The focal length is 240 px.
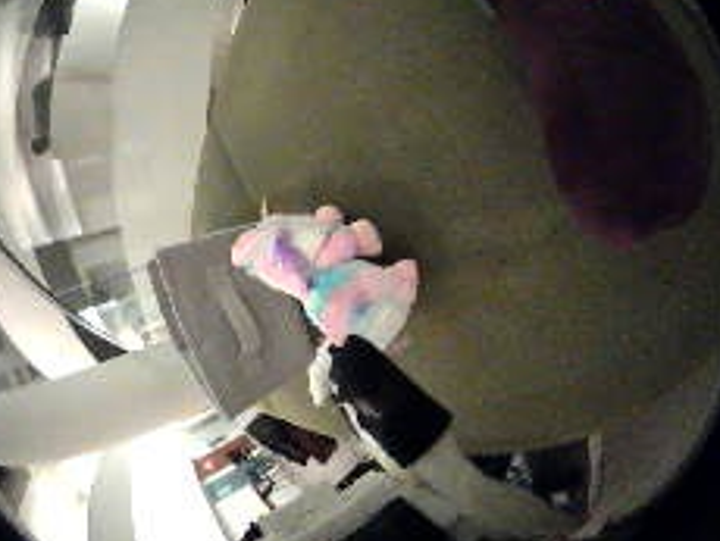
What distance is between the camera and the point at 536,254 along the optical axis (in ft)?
0.47

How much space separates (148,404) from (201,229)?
1202 mm

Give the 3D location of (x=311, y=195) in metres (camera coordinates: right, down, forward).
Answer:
(-0.052, -0.081, 0.244)

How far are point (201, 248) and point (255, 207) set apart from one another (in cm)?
12.7

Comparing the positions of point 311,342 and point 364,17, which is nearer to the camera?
point 364,17

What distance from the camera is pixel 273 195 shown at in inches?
11.50

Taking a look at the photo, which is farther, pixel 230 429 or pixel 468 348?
pixel 230 429

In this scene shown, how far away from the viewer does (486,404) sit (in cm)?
20.8

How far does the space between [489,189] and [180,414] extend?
172.3cm

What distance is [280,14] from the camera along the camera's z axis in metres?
0.17

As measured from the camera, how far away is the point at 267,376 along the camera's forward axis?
0.29 meters

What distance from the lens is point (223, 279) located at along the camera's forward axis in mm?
257

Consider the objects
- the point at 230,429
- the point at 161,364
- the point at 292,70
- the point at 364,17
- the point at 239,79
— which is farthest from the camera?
the point at 230,429

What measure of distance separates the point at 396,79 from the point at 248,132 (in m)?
0.24

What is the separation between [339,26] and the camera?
0.15 meters

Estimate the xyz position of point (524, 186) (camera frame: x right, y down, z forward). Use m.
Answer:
(0.107, -0.049, 0.130)

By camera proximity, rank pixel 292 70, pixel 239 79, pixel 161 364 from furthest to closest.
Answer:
1. pixel 161 364
2. pixel 239 79
3. pixel 292 70

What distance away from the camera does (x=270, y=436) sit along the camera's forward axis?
1115 mm

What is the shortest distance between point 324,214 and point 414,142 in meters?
0.09

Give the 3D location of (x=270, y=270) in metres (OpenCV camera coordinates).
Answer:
(-0.066, 0.001, 0.170)

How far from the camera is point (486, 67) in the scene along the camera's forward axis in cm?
10.9

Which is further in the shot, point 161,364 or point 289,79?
point 161,364

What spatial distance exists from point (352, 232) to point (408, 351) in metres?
0.15
